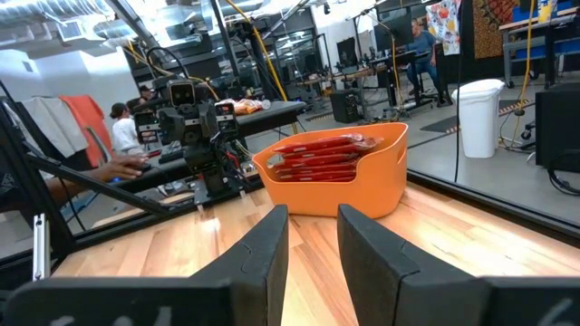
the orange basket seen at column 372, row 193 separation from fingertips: 14.5 in
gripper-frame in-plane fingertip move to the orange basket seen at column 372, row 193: right 4.7 in, down 5.8 in
